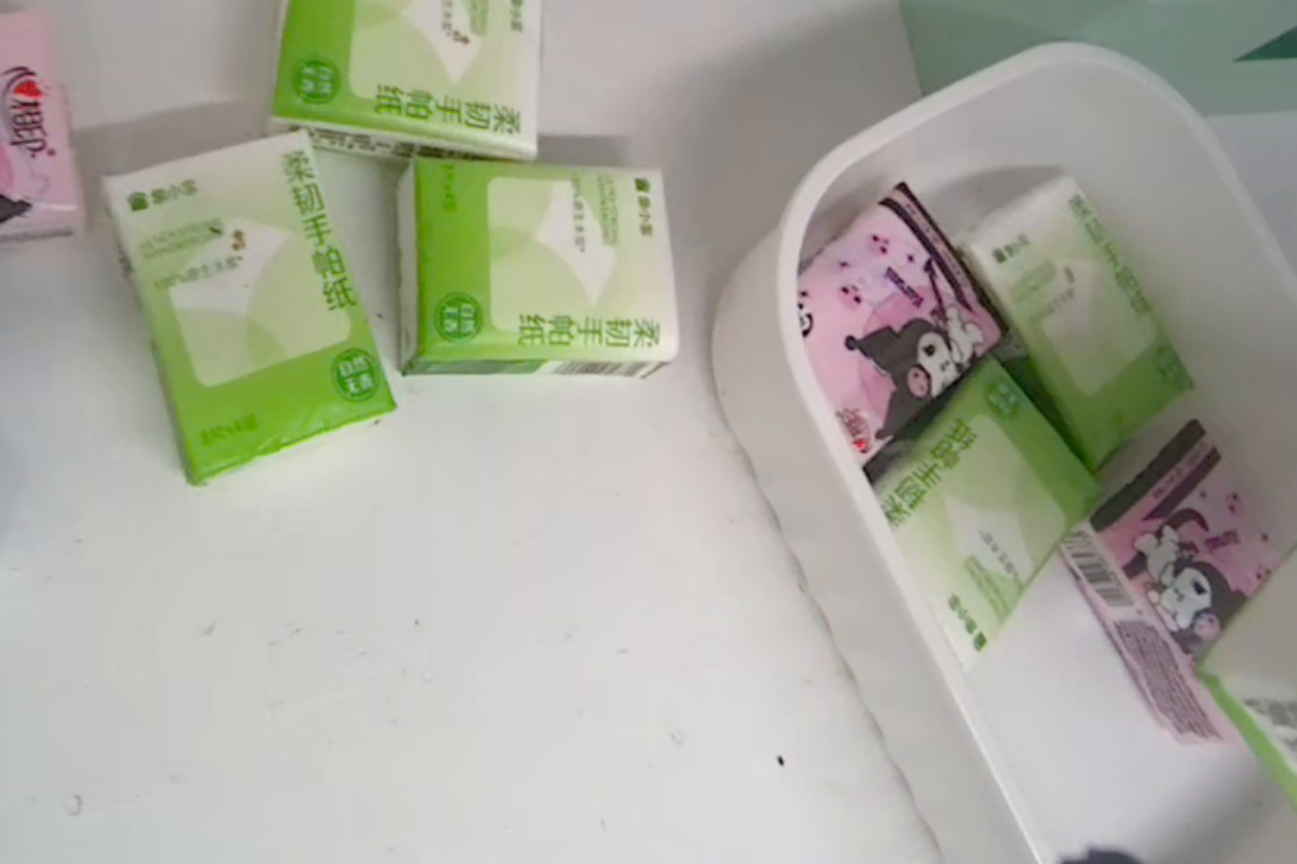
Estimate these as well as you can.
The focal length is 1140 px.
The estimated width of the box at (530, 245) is fifty-three millimetres.
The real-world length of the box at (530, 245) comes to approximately seventy-four millimetres.
